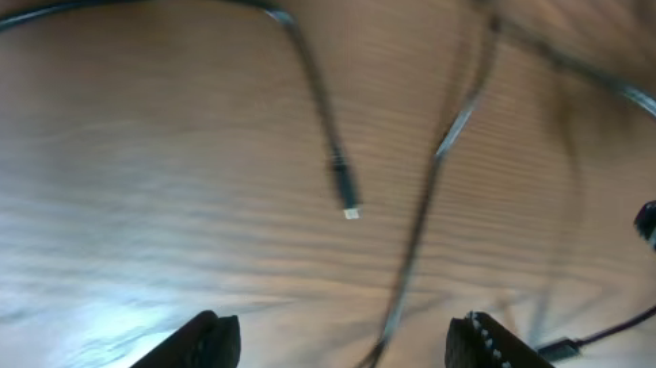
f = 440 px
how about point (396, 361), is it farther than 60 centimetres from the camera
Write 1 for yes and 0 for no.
0
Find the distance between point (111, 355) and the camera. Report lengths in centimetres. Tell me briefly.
Point (111, 355) has a depth from the camera of 19.0 centimetres.
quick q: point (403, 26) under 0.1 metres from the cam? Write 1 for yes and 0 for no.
0
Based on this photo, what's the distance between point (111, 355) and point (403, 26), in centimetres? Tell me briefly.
Measured point to point, point (111, 355) and point (403, 26) are 20.5 centimetres apart.
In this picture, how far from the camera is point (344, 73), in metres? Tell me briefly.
The range from the camera to point (344, 73) is 0.214 metres.
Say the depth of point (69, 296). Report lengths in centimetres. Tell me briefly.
Along the camera's viewing axis, point (69, 296) is 17.8 centimetres out.
